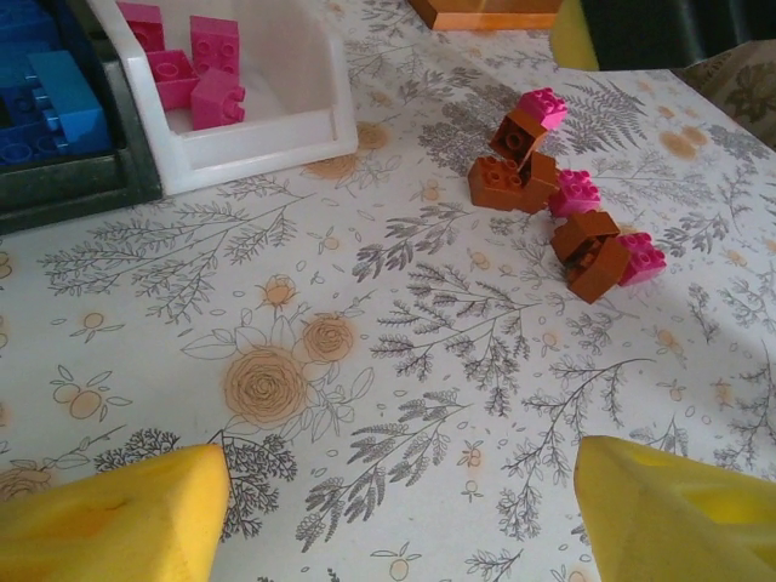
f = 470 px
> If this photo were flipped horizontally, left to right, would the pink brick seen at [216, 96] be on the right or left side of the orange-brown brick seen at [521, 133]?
Right
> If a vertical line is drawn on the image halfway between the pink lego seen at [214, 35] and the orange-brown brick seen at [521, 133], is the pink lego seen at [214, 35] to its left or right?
Left
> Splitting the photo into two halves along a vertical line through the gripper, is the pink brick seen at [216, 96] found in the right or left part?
Left
